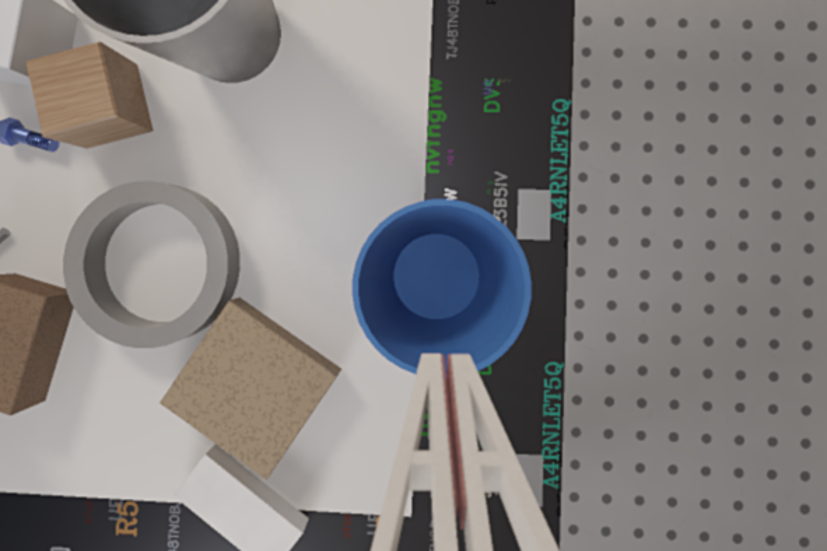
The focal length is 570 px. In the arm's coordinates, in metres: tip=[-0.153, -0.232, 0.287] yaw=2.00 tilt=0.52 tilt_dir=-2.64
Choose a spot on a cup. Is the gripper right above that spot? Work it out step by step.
Cup: pixel (441, 284)
Going straight down, the gripper lands at: (429, 281)
Gap right in the picture ≈ 0.007 m
Gap up in the picture ≈ -0.002 m
Picture right, in the arm's axes = (cos(yaw), sin(yaw)) = (cos(2.00), sin(2.00)) = (-0.416, 0.909)
Picture up, in the arm's axes = (-sin(yaw), cos(yaw)) = (-0.909, -0.416)
Move = gap right × picture right + gap up × picture up = 0.007 × (-0.416, 0.909) + (-0.002) × (-0.909, -0.416) = (-0.001, 0.007) m
Goal = tip + move = (-0.153, -0.232) + (-0.001, 0.007) = (-0.154, -0.225) m
Length of the move = √((-0.001)² + 0.007²) = 0.007 m
Lined up (within 0.02 m)? 0.007 < 0.02, so yes
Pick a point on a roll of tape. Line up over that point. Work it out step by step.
Roll of tape: pixel (94, 277)
Going straight down, the gripper lands at: (429, 281)
Gap right in the picture ≈ -0.209 m
Gap up in the picture ≈ 0.000 m
Picture right, in the arm's axes = (cos(yaw), sin(yaw)) = (cos(2.00), sin(2.00)) = (-0.416, 0.909)
Picture up, in the arm's axes = (-sin(yaw), cos(yaw)) = (-0.909, -0.416)
Move = gap right × picture right + gap up × picture up = -0.209 × (-0.416, 0.909) + 0.000 × (-0.909, -0.416) = (0.087, -0.190) m
Goal = tip + move = (-0.153, -0.232) + (0.087, -0.190) = (-0.066, -0.422) m
Length of the move = √(0.087² + (-0.190)²) = 0.209 m
Lined up before moving (within 0.02 m)? 0.209 ≥ 0.02, so no
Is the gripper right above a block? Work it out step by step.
Block: pixel (241, 506)
Going straight down, the gripper lands at: (429, 281)
Gap right in the picture ≈ -0.112 m
Gap up in the picture ≈ -0.137 m
Picture right, in the arm's axes = (cos(yaw), sin(yaw)) = (cos(2.00), sin(2.00)) = (-0.416, 0.909)
Picture up, in the arm's axes = (-sin(yaw), cos(yaw)) = (-0.909, -0.416)
Move = gap right × picture right + gap up × picture up = -0.112 × (-0.416, 0.909) + (-0.137) × (-0.909, -0.416) = (0.171, -0.045) m
Goal = tip + move = (-0.153, -0.232) + (0.171, -0.045) = (0.018, -0.277) m
Length of the move = √(0.171² + (-0.045)²) = 0.177 m
Lined up (within 0.02 m)? 0.177 ≥ 0.02, so no
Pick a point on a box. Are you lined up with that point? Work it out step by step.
Box: pixel (251, 386)
Going straight down, the gripper lands at: (429, 281)
Gap right in the picture ≈ -0.107 m
Gap up in the picture ≈ -0.063 m
Picture right, in the arm's axes = (cos(yaw), sin(yaw)) = (cos(2.00), sin(2.00)) = (-0.416, 0.909)
Picture up, in the arm's axes = (-sin(yaw), cos(yaw)) = (-0.909, -0.416)
Move = gap right × picture right + gap up × picture up = -0.107 × (-0.416, 0.909) + (-0.063) × (-0.909, -0.416) = (0.102, -0.071) m
Goal = tip + move = (-0.153, -0.232) + (0.102, -0.071) = (-0.051, -0.303) m
Length of the move = √(0.102² + (-0.071)²) = 0.124 m
Lined up (within 0.02 m)? 0.124 ≥ 0.02, so no
